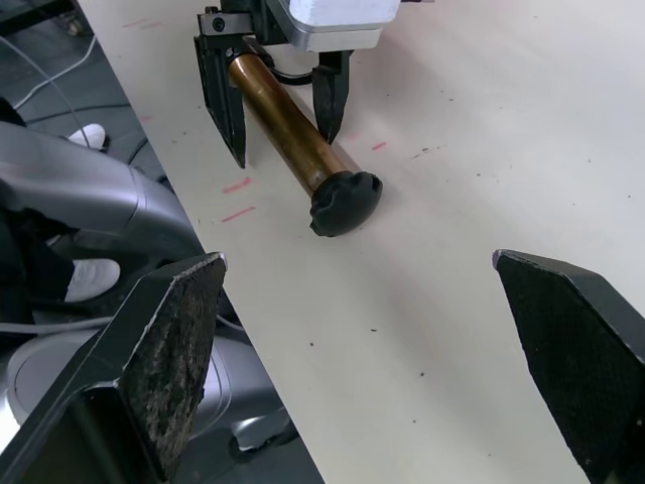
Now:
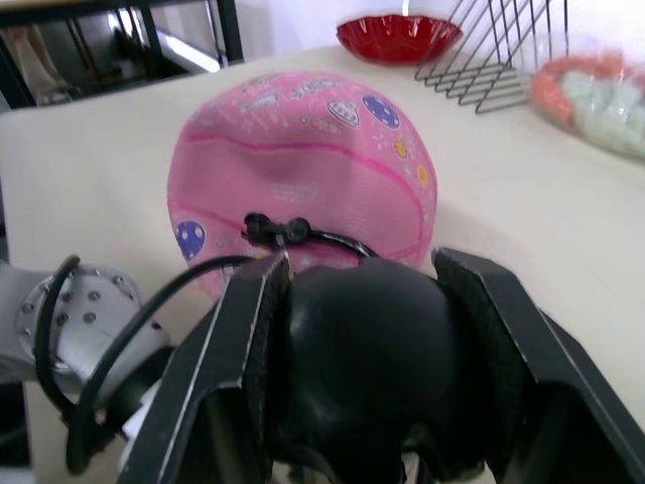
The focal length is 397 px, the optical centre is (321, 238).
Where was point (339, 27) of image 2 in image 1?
out of view
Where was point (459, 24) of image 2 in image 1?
out of view
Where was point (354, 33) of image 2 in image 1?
out of view
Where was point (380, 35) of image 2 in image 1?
out of view
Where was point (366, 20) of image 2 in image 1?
out of view
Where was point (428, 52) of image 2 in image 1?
out of view
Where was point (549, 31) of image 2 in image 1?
out of view
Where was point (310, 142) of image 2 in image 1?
out of view
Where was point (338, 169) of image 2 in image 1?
out of view
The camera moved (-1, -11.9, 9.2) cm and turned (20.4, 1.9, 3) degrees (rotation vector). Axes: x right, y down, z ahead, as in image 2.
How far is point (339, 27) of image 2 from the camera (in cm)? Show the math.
Match in image 1: out of view, so can't triangulate
Estimated depth: about 78.5 cm
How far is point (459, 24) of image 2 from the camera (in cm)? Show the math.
Match in image 1: out of view, so can't triangulate
Estimated depth: about 80.2 cm
